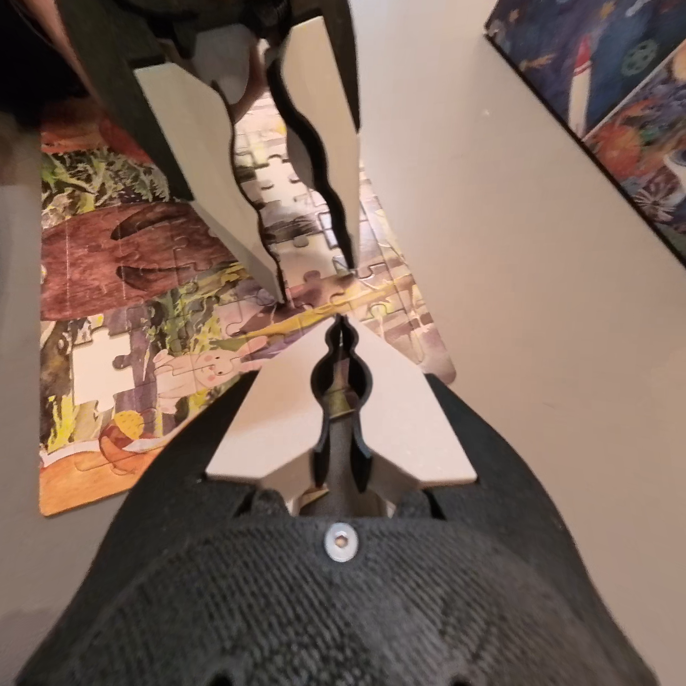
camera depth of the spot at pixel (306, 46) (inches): 4
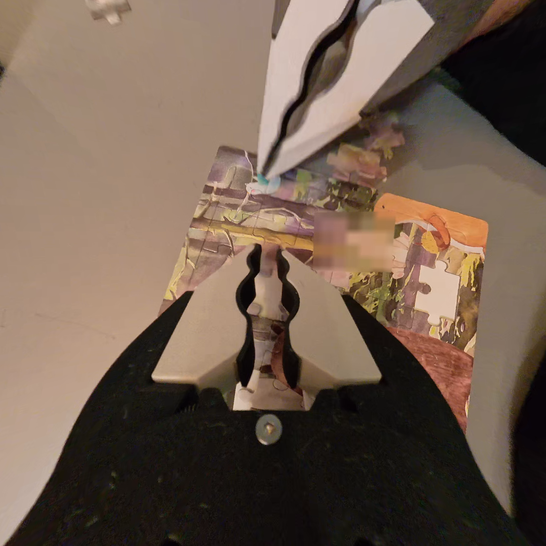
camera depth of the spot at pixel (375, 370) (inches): 3
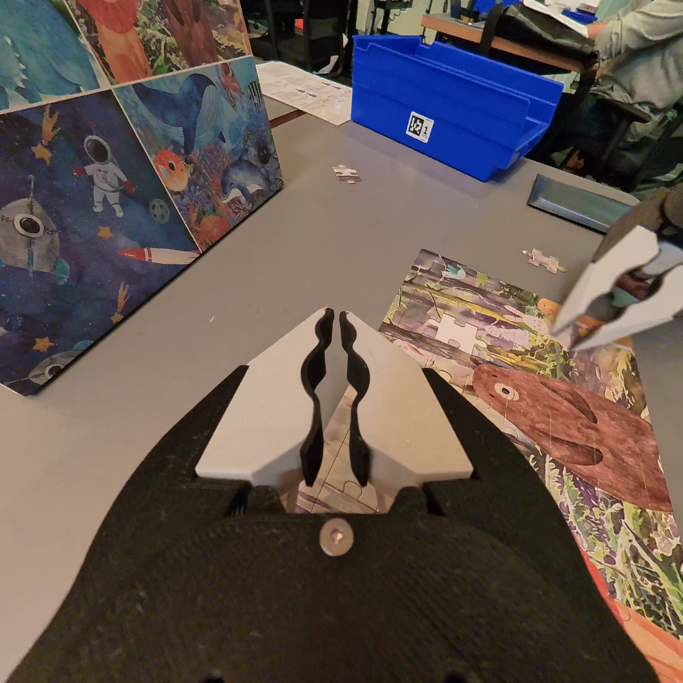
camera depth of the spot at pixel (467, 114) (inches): 16
